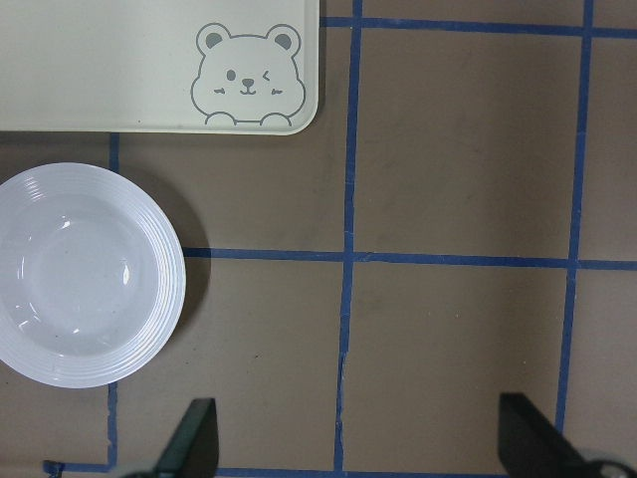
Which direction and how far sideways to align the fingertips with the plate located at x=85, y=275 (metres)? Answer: left 0.258
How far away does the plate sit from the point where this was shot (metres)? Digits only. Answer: 0.478
